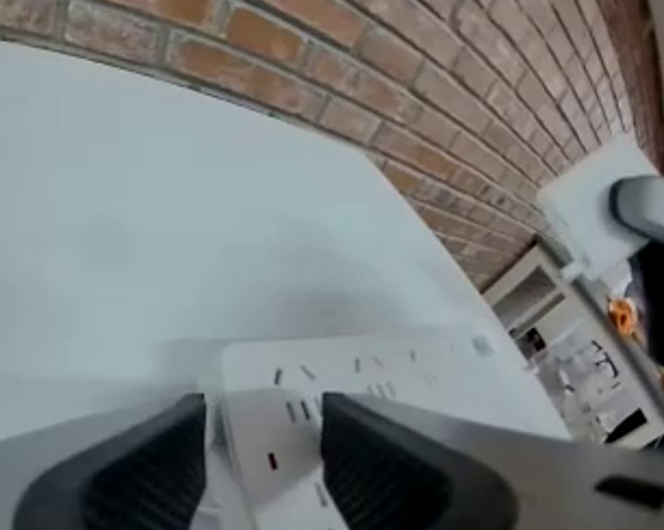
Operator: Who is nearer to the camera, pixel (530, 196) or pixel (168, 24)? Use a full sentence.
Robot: When pixel (530, 196) and pixel (168, 24) are compared by distance to the camera, the closer is pixel (168, 24).
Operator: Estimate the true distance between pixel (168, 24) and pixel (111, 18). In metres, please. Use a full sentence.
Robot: The Euclidean distance from pixel (168, 24) to pixel (111, 18) measures 0.07 meters.
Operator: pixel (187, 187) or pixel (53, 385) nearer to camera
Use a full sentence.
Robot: Looking at pixel (187, 187) and pixel (53, 385), the camera sits closer to pixel (53, 385).
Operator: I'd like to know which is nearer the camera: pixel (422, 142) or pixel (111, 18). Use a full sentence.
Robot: Of pixel (422, 142) and pixel (111, 18), the lower depth value goes to pixel (111, 18).
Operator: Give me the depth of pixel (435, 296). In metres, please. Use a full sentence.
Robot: The camera is separated from pixel (435, 296) by 0.32 meters.
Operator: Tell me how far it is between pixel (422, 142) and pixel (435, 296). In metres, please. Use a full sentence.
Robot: As the crow flies, pixel (422, 142) to pixel (435, 296) is 0.39 meters.
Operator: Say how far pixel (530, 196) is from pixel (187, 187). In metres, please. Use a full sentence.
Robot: Pixel (530, 196) and pixel (187, 187) are 1.04 meters apart.
